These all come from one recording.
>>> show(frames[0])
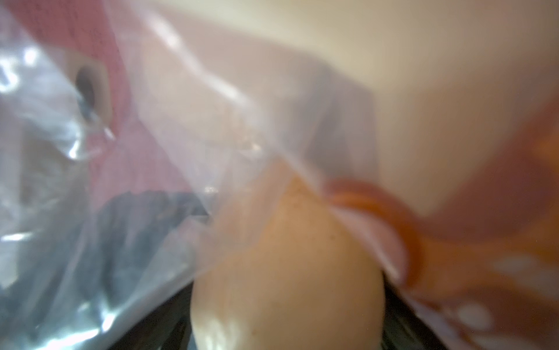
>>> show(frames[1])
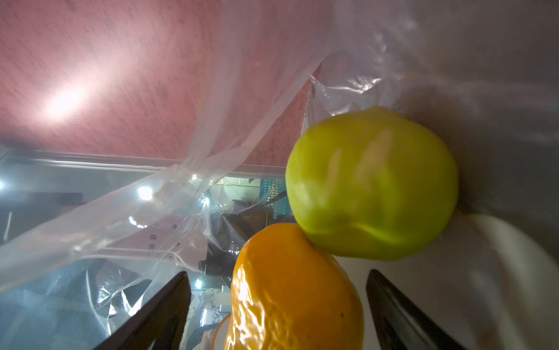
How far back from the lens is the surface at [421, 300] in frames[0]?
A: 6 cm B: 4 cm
A

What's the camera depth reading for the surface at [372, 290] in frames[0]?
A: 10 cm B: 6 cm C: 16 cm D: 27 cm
B

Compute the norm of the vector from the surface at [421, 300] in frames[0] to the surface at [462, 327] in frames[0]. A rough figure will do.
1 cm

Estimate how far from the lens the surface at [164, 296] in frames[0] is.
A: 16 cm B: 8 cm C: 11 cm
B

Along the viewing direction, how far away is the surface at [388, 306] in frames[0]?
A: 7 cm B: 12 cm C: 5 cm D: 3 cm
A

